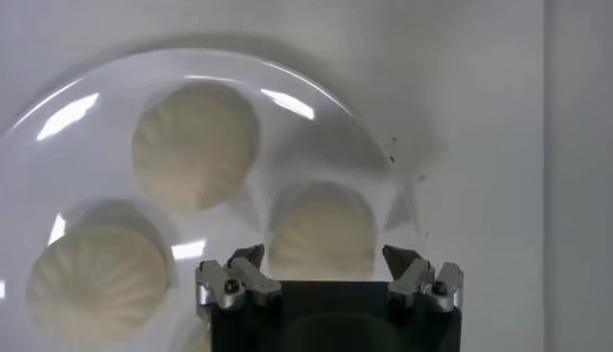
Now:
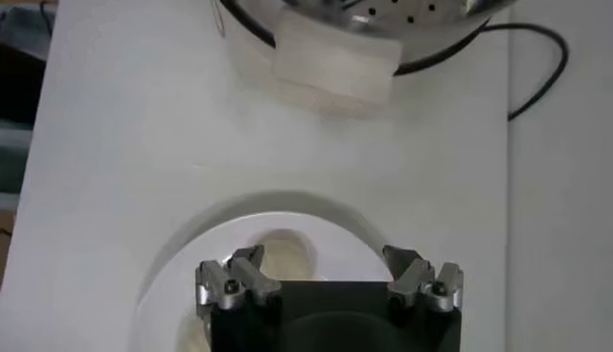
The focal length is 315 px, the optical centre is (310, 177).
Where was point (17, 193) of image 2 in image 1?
out of view
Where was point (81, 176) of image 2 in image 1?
out of view
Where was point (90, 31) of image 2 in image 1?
out of view
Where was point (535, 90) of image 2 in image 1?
out of view
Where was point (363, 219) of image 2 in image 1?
[326, 76]
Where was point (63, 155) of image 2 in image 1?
out of view
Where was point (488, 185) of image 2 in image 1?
[511, 21]
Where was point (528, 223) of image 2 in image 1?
[572, 73]
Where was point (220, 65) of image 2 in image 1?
out of view
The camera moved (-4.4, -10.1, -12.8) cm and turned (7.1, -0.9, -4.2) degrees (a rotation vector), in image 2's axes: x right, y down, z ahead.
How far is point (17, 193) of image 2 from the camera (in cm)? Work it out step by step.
Match in image 1: out of view, so can't triangulate
Estimated depth ≈ 83.7 cm
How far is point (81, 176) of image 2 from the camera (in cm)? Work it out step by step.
Match in image 1: out of view, so can't triangulate
Estimated depth ≈ 35.2 cm
